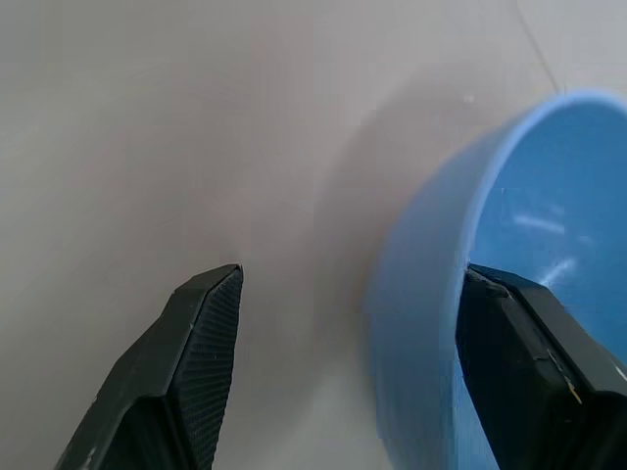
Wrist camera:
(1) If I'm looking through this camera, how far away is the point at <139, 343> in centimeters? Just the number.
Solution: 6.5
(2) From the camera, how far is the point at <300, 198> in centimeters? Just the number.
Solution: 13.1
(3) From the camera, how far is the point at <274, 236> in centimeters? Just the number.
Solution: 12.4
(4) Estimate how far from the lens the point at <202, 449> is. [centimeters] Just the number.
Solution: 6.8
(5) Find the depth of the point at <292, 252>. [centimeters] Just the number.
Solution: 12.5
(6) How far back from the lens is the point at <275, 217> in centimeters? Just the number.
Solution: 12.5
